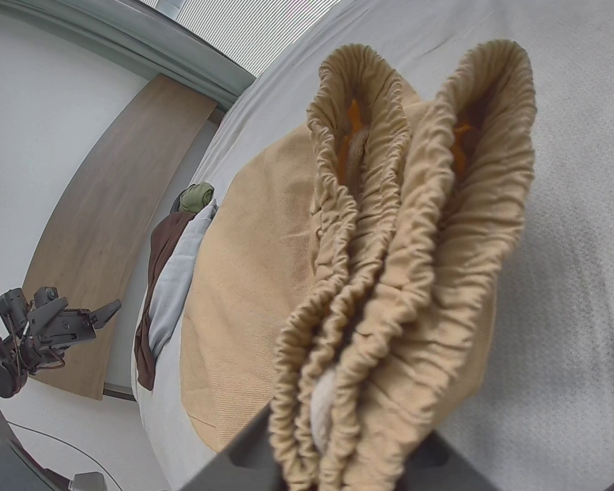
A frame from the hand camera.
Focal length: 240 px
The point at x=200, y=87 or the point at x=516, y=392, farther from camera? the point at x=200, y=87
How far away from the viewer does the point at x=158, y=254 sit? ~51.5 centimetres
What depth would a depth sensor at the camera report for the point at x=135, y=197? ~88.7 centimetres
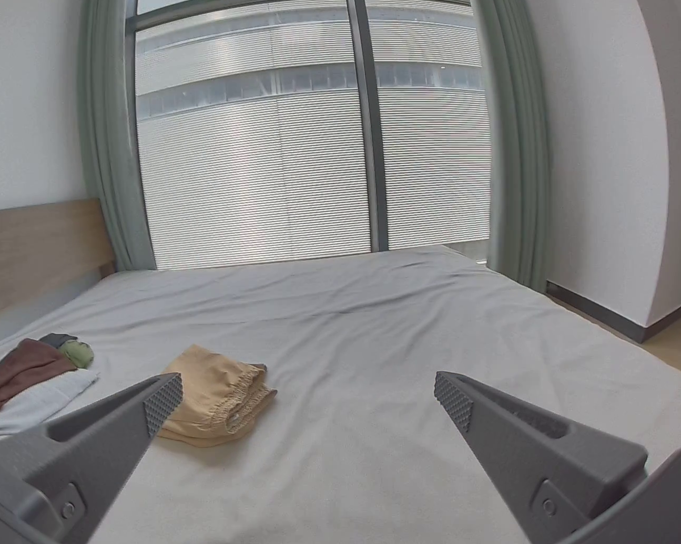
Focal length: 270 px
The point at x=151, y=42 or the point at x=87, y=79, farther from camera? the point at x=151, y=42
How far away from the viewer does the point at x=334, y=161 sit? ~148.1 centimetres
What depth would a depth sensor at the camera report for the point at x=291, y=170? ~145.3 centimetres
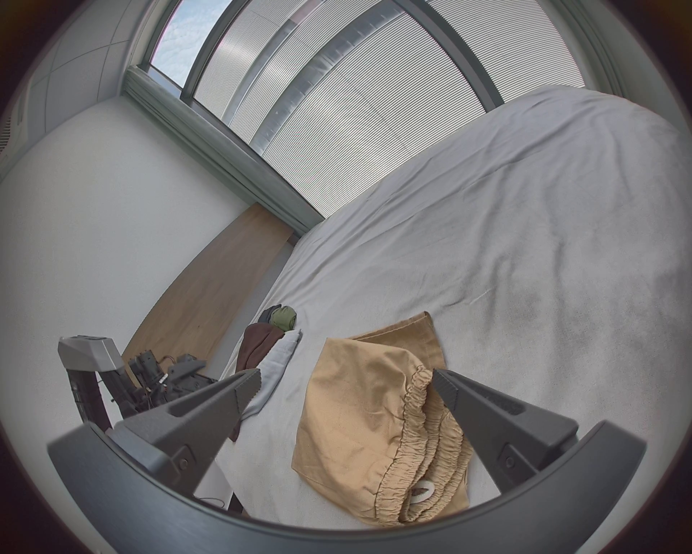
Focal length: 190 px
The point at x=434, y=351 or the point at x=432, y=123, farther from camera? the point at x=432, y=123
How far away from the viewer does the point at x=419, y=367 sit? ~17.3 centimetres
What depth would a depth sensor at the camera report for the point at x=342, y=286? ~50.8 centimetres
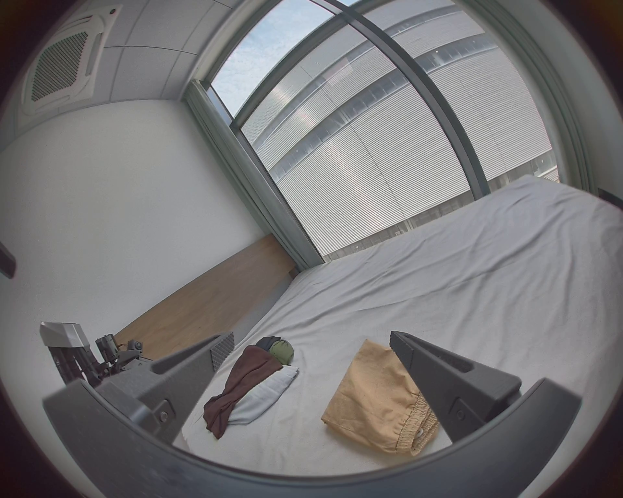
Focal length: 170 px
The point at x=346, y=384 or the point at x=404, y=286, farther from camera? the point at x=404, y=286
How far away from the viewer does the point at x=460, y=250 sit? ~53.7 centimetres
What depth would a depth sensor at the camera report for the point at x=229, y=132? ~126.8 centimetres
